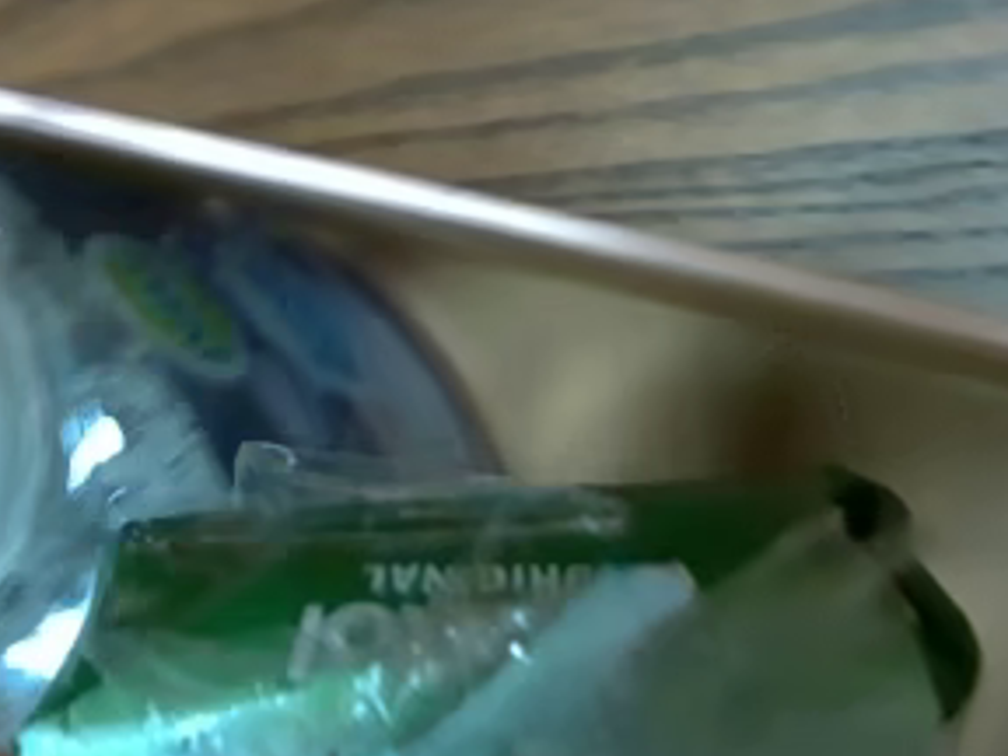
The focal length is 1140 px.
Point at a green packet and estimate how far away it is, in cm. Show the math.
Pixel: (491, 743)
Edges: (19, 743), (950, 743)
Apparent size = 950 - 19 = 931 px
Actual size ≈ 5.5 cm
Distance = focal length * actual size / apparent size = 1140 * 5.5 / 931 = 6.7 cm
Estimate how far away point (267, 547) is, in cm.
7.3
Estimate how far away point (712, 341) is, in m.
0.20
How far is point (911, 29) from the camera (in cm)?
18.7
